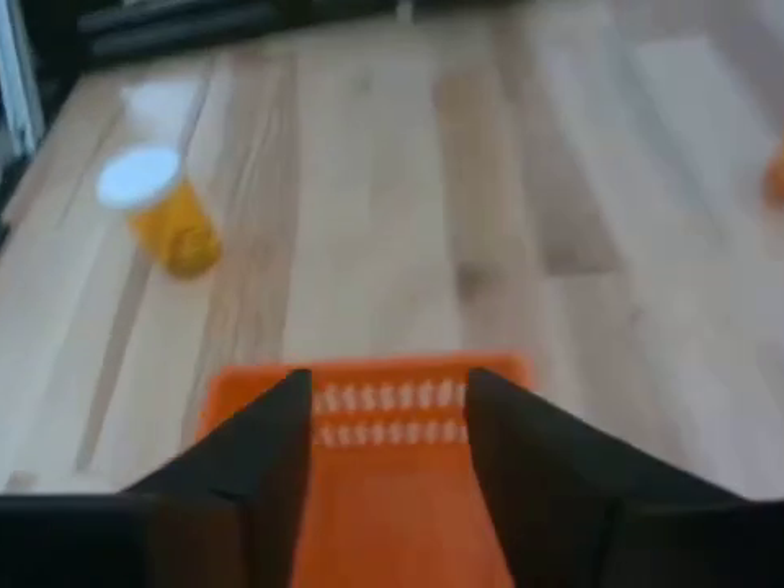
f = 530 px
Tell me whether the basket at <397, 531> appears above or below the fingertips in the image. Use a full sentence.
In the image, the basket at <397, 531> is below the fingertips.
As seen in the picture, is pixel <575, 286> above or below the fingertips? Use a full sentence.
In the picture, pixel <575, 286> is above the fingertips.
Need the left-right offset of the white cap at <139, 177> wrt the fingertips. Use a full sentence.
The lateral shift required before the jaws line up with the white cap at <139, 177> is 11.3 cm left.
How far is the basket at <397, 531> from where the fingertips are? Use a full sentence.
The gap between the jaw tips and the basket at <397, 531> is about 12.0 cm.
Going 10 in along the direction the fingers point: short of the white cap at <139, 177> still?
No
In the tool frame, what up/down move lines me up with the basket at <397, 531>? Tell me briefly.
Move the gripper 10.1 cm down.
